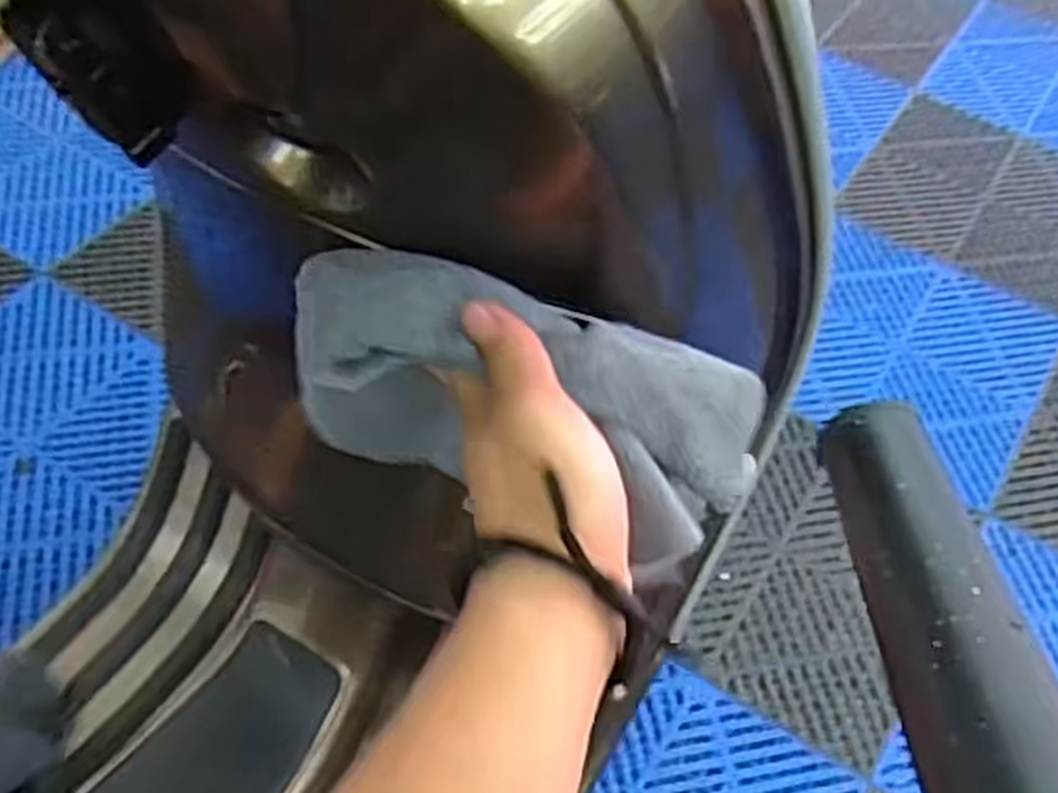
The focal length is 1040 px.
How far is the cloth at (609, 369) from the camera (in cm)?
39.0
